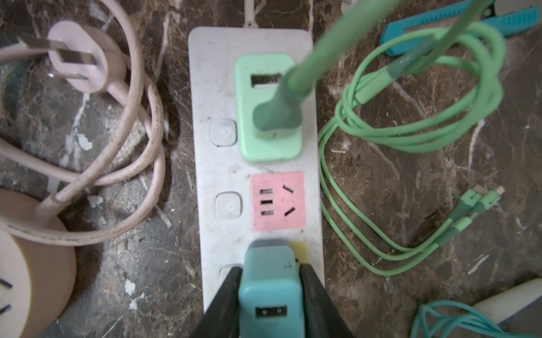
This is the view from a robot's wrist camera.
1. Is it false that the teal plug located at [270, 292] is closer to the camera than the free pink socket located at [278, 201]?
no
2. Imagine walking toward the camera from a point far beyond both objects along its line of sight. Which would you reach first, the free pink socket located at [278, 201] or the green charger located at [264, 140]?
the free pink socket
